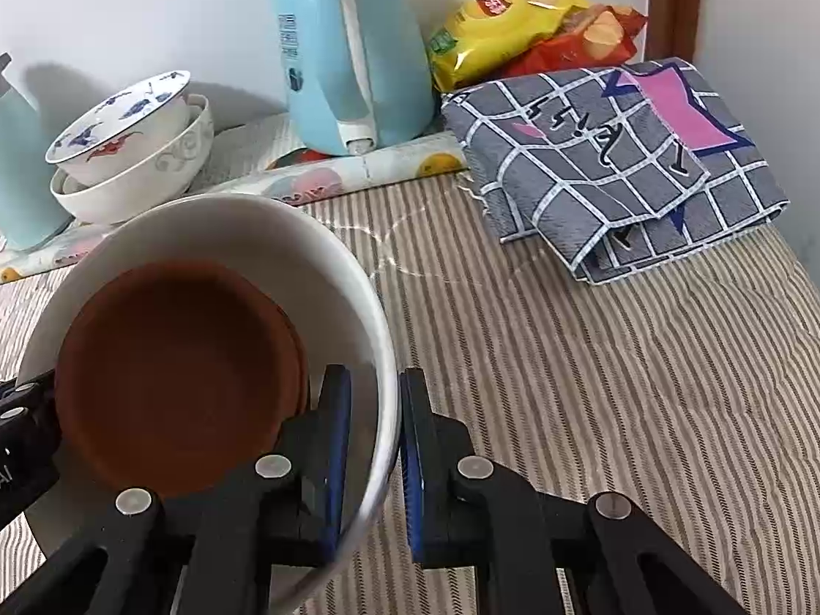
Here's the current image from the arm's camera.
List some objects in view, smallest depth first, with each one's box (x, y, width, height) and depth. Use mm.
1. brown bowl: [56, 260, 252, 237], 124 mm
2. folded checkered cloth: [442, 59, 346, 224], 307 mm
3. orange snack bag: [487, 4, 159, 74], 336 mm

